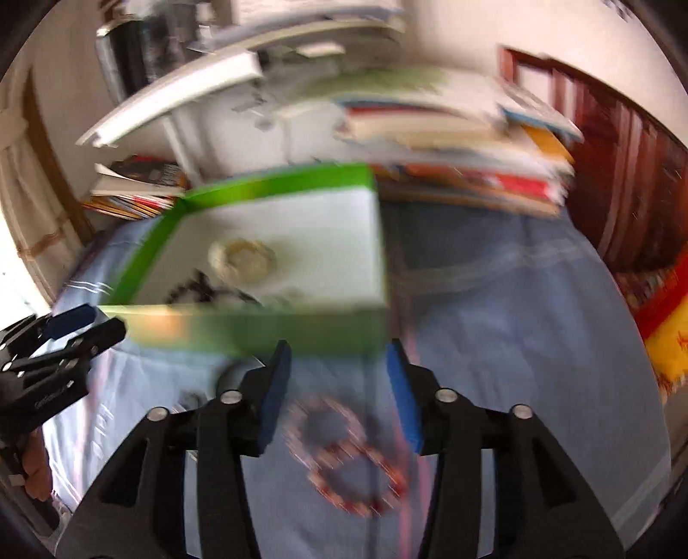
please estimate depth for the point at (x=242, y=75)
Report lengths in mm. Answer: I'd say 178mm.
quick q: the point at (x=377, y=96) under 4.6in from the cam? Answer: nope
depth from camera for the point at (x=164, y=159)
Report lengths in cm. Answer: About 50.1cm from the camera.
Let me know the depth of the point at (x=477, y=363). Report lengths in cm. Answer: 18.5cm, roughly.
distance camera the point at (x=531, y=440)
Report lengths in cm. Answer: 4.9cm.
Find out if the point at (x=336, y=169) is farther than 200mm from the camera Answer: yep
